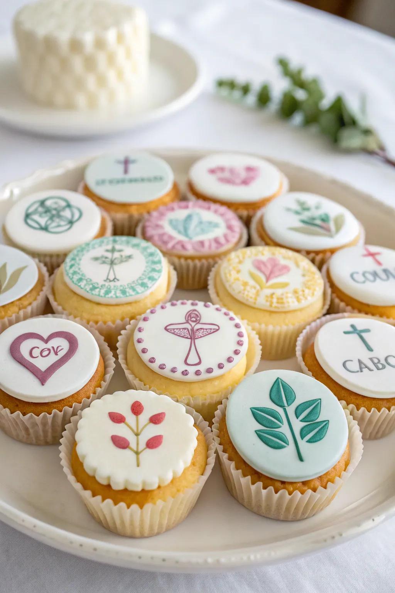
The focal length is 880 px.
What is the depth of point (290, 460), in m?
0.41
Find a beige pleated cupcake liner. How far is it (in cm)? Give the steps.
Pixel: (134, 513)
Opposite edges: (75, 489), (198, 496)
Span in pixels = sqrt((198 - 75)^2 + (496 - 489)^2) = 123 px
Real span ≈ 5.7 cm
Distance = focal length * real span / span in pixels = 880 * 5.7 / 123 = 40.8 cm
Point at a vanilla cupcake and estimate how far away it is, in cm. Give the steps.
Pixel: (137, 461)
Opposite edges: (61, 439), (205, 481)
Span in pixels = sqrt((205 - 61)^2 + (481 - 439)^2) = 150 px
Real span ≈ 6.9 cm
Distance = focal length * real span / span in pixels = 880 * 6.9 / 150 = 40.5 cm
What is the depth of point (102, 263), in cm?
50.4
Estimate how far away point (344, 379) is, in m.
0.45
